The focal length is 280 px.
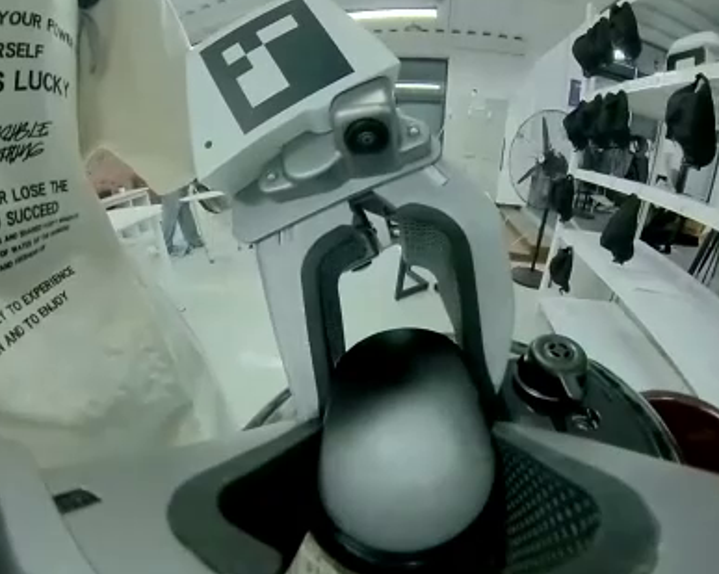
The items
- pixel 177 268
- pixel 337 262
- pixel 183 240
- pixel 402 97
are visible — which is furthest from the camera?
pixel 402 97

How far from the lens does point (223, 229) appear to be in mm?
3497

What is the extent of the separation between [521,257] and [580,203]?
97.16 inches

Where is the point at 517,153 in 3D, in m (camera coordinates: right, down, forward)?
(2.265, -2.017, 3.500)

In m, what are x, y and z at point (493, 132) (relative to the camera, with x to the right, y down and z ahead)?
(1.878, -2.290, 3.499)

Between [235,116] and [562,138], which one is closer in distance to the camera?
[235,116]

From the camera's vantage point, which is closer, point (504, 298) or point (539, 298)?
point (504, 298)

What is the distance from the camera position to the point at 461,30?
3152 millimetres

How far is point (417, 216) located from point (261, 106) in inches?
3.36

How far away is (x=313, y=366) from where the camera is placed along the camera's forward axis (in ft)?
0.398

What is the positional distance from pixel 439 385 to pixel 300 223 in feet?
0.310

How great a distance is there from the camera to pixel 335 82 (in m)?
0.103

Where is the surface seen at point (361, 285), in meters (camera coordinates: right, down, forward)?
(0.013, -0.016, 2.299)

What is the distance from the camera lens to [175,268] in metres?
2.861

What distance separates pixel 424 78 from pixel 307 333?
17.086ft

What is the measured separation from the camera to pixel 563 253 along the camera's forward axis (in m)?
1.250

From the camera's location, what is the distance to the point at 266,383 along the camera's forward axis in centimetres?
144.9

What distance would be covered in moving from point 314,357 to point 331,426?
0.034 meters

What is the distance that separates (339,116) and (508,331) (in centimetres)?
11.3

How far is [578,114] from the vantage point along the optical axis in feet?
3.282

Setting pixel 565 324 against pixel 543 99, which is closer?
pixel 565 324

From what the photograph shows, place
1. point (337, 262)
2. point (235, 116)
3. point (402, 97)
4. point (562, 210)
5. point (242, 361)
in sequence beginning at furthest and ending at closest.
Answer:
point (402, 97) > point (242, 361) > point (562, 210) > point (337, 262) > point (235, 116)

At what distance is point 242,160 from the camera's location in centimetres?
11.5
